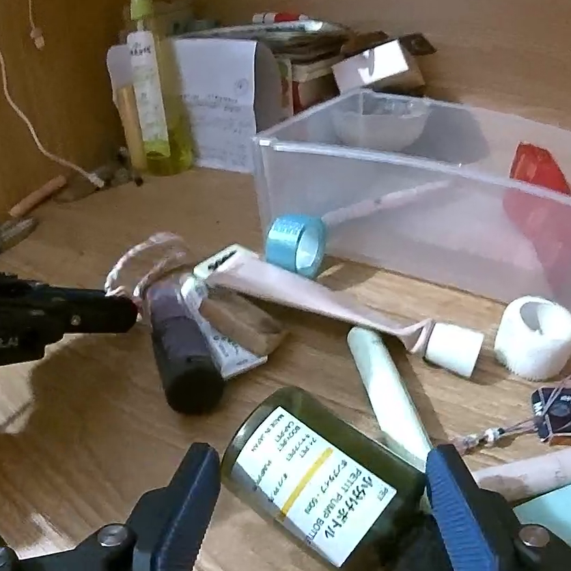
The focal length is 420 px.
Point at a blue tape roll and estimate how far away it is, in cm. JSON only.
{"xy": [298, 241], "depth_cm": 22.2}
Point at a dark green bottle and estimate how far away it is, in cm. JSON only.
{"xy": [322, 477], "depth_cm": 10.9}
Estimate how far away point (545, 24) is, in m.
0.27
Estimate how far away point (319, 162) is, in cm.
21.3
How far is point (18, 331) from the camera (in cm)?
12.6
